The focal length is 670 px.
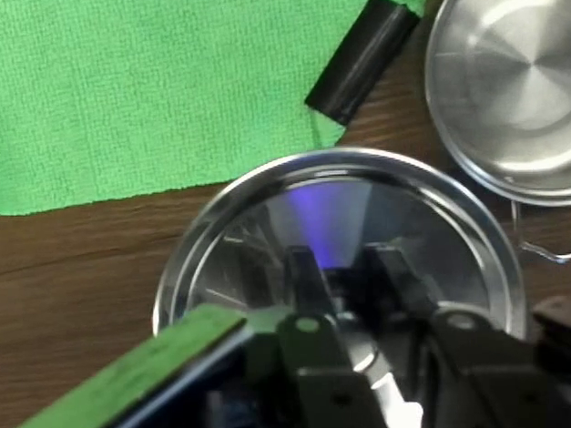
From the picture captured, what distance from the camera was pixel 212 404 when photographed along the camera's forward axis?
11.2cm

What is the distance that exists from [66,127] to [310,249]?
139mm

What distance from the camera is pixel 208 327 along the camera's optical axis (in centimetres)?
12.3

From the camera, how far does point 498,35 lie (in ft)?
0.86

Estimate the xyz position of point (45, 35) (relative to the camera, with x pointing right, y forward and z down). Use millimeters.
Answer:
(-95, 259, -71)

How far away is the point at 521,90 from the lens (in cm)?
26.6

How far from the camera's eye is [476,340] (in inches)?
4.85

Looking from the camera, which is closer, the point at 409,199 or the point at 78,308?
the point at 409,199

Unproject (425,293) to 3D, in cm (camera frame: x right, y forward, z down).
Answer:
(3.0, 14.7, 1.7)

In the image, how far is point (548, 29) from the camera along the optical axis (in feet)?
0.86

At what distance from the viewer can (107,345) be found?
287 millimetres

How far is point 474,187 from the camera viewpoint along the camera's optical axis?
279 mm

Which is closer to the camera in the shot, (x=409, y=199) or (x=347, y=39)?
(x=409, y=199)

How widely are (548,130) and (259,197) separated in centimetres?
14.7

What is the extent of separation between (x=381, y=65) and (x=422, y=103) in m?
0.03

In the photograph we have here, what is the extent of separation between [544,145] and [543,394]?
0.615 feet

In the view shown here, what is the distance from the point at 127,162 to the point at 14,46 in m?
0.06

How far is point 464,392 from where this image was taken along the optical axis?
10.3cm

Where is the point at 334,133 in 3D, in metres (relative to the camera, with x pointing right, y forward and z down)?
(0.019, 0.265, -0.032)

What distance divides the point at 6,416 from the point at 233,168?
0.15 meters
